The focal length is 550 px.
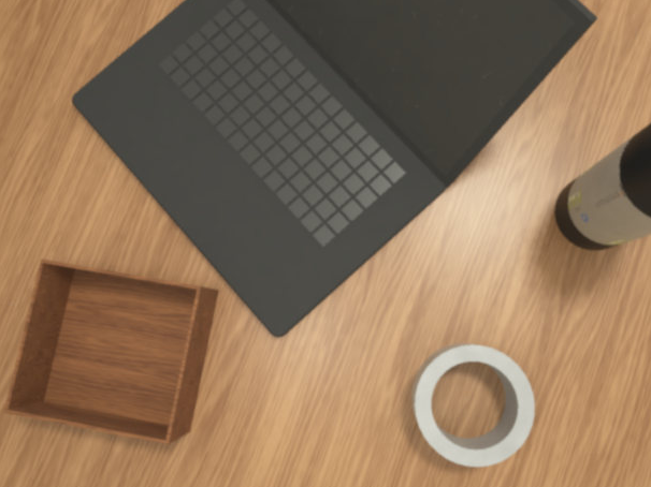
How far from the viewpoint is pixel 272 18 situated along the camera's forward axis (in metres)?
0.59

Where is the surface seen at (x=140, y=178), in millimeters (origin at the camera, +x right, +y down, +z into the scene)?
(-190, -67, 576)

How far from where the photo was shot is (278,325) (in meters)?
0.54

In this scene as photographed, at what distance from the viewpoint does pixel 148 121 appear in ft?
1.92

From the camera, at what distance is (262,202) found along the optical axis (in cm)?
56.0

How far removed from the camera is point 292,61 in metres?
0.58

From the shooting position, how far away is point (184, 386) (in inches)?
19.93

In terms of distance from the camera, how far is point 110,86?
59.4 centimetres

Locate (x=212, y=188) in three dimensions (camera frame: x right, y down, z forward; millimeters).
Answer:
(-115, -56, 567)

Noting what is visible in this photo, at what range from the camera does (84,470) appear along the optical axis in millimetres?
551

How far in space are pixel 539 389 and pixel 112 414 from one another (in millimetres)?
419

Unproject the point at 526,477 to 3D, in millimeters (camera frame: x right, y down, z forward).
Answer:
(190, 222, 509)

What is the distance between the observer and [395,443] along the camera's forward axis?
52.5 cm

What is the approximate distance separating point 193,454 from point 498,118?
42.4 centimetres

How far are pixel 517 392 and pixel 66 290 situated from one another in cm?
44.8
